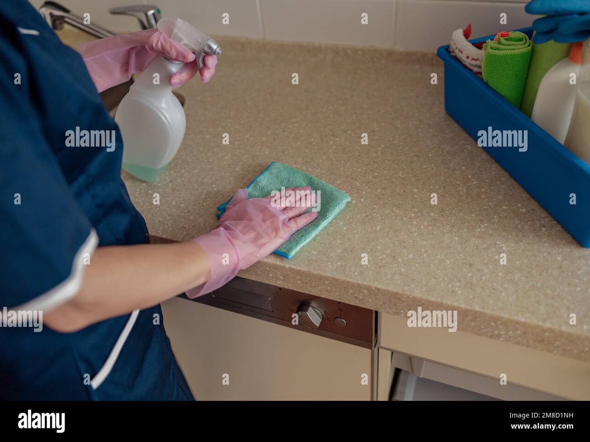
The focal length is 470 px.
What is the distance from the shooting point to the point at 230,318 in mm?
870

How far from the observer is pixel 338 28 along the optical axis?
1.12m

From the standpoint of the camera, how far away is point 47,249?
455 mm

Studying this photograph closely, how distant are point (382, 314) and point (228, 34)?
0.88 metres

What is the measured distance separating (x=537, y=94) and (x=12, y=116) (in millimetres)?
703

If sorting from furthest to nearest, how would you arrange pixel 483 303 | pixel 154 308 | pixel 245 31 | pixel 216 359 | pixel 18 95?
pixel 245 31 → pixel 216 359 → pixel 154 308 → pixel 483 303 → pixel 18 95

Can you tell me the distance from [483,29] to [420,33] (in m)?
0.14

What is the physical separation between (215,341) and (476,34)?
84 cm

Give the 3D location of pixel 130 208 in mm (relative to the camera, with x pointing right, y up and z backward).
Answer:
(-239, 18, -682)

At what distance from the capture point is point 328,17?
1.11 meters

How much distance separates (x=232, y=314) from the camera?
2.81 feet

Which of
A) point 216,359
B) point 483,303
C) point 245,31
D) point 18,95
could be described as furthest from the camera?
point 245,31

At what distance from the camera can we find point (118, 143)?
62 cm

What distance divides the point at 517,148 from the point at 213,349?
0.68 metres

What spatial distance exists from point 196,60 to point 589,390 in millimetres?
770

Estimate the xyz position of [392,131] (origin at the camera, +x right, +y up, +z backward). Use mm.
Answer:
(193, 177, -927)

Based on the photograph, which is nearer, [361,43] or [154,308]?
[154,308]

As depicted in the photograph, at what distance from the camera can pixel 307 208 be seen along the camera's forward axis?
754 millimetres

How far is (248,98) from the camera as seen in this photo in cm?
110

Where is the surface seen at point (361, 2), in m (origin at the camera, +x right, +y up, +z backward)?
(0.15, 0.49, -1.06)

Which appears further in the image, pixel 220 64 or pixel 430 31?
pixel 220 64

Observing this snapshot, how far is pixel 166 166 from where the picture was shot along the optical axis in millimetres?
911

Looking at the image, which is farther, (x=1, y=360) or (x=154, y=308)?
(x=154, y=308)
